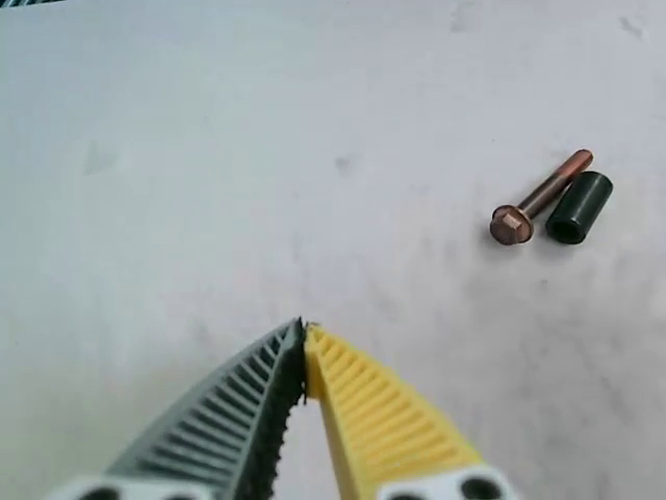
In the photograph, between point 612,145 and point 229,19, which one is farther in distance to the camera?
point 229,19

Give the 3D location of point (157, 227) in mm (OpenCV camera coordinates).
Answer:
(-92, -11, 245)

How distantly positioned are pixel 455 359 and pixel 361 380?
96mm

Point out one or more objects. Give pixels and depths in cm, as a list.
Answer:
- bolt (540, 199): 22.0 cm
- sleeve (580, 206): 20.9 cm

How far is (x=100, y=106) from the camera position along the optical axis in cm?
30.4

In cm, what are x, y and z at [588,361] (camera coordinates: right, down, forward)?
(10.1, 4.5, 18.7)

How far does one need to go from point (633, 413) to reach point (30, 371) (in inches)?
9.72

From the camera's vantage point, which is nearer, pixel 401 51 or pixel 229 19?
pixel 401 51

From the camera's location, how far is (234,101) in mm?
295

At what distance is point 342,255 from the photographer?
0.738 feet

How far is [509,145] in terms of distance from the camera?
10.00 inches

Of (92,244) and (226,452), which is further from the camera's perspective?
(92,244)

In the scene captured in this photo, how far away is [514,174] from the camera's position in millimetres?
243

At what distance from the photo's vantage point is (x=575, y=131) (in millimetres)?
255

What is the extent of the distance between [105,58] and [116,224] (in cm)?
15.4

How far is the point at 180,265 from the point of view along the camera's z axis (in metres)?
0.23

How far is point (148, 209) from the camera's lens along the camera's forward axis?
0.25 metres

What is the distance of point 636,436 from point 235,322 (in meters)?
0.16
